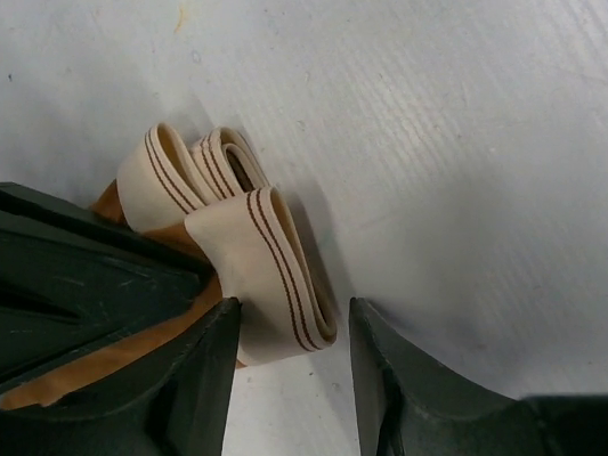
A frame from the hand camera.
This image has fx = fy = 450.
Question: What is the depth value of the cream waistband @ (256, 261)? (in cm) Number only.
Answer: 13.9

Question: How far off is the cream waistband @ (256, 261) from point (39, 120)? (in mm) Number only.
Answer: 147

